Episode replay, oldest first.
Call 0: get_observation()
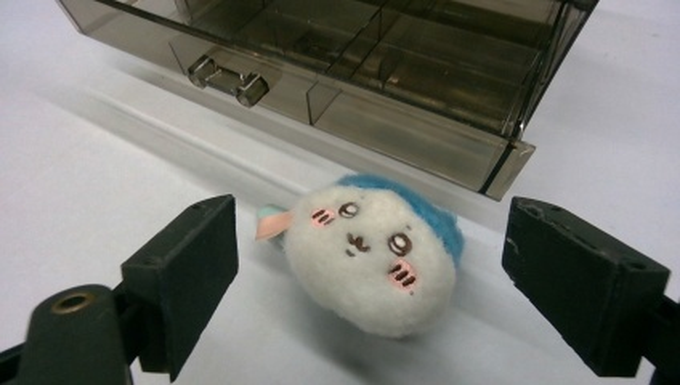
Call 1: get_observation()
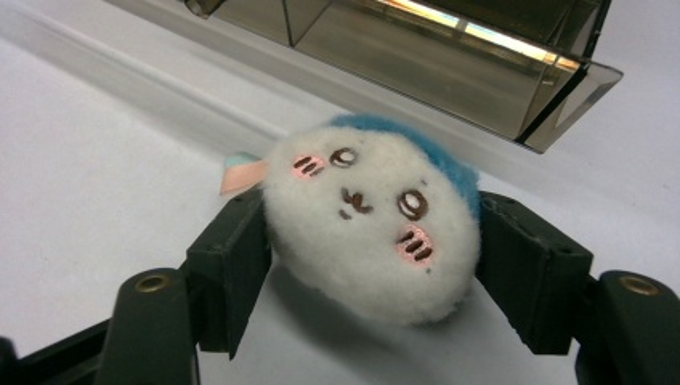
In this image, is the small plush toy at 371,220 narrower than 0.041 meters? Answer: nope
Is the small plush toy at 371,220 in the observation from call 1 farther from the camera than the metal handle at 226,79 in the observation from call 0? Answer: nope
